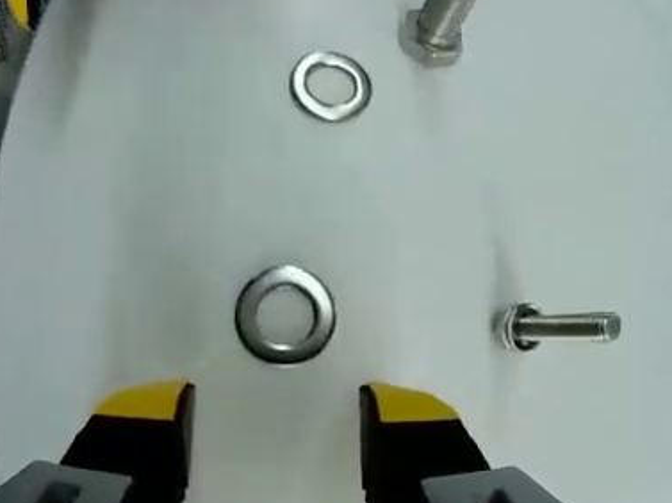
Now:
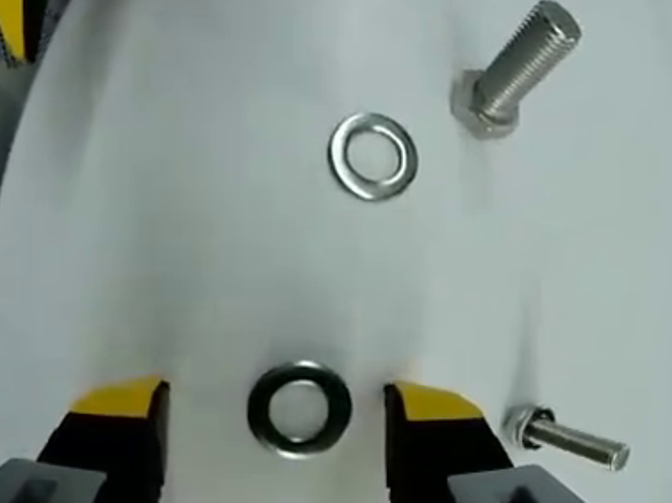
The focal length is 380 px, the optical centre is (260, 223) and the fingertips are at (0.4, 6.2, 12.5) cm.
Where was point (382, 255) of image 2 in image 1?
[347, 169]
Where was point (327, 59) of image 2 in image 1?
[282, 13]
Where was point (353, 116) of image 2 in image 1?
[310, 55]
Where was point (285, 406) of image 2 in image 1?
[271, 312]
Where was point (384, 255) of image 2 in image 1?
[348, 169]
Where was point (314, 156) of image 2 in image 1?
[278, 89]
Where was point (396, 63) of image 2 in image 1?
[345, 10]
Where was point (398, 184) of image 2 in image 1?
[355, 107]
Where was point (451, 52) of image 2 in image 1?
out of view
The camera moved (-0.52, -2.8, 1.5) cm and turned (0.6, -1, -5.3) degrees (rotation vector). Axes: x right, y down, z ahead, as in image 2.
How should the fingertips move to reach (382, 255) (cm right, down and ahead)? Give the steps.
Same point in image 1: (347, 169)
Lens distortion: small
Without the rotation = (347, 169) rotated by (-0.6, 1, 5.3) degrees = (358, 181)
Disparity in y = 181 - 255 = -74 px
Pixels from centre = 181 - 223 = -42 px
Depth = (focal length * move down - pixels from centre * move ahead) / disparity = (380 * (-2.8) - (-42) * 1.5) / (-74) = (-1064 - (-63)) / (-74) = -1001 / (-74) = 13.5 cm
Right of the camera: about 4.5 cm
Down from the camera: about 1.2 cm
From the fingertips = (right, down, depth) - fingertips = (4.5, 1.2, 13.5) - (0.4, 6.2, 12.5) = (4.1, -5.0, 1.0) cm
Would the fingertips close on that exact spot? no
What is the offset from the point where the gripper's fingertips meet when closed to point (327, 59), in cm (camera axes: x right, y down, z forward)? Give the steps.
Same point in image 1: (282, 13)
Lens distortion: too large to triangulate
Estimated depth: about 15.0 cm
Right of the camera: about 2.8 cm
Down from the camera: about -7.0 cm
From the fingertips = (right, down, depth) - fingertips = (2.8, -7.0, 15.0) - (0.4, 6.2, 12.5) = (2.4, -13.2, 2.5) cm
Would the fingertips close on that exact spot? no
